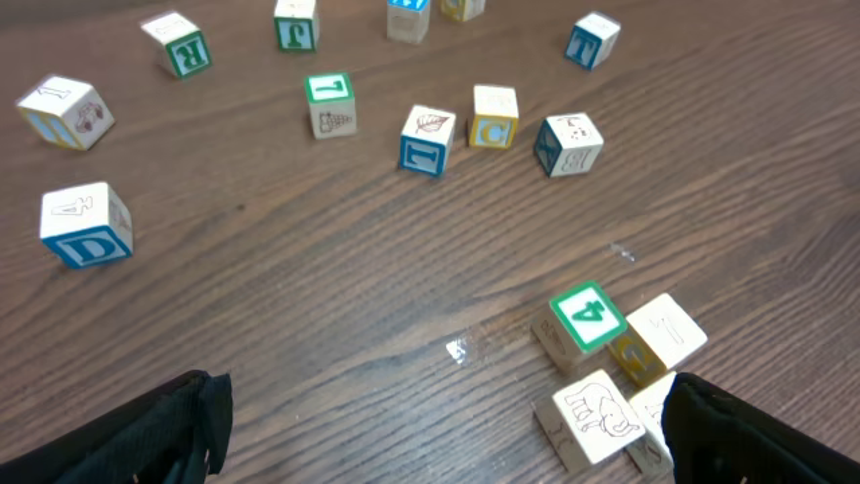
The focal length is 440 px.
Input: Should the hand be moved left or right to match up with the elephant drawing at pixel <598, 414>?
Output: right
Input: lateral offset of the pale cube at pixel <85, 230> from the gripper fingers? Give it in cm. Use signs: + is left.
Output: 17.2
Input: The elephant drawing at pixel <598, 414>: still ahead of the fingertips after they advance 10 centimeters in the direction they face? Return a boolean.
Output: false
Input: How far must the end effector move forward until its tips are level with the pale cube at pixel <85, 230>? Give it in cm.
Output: 12.5
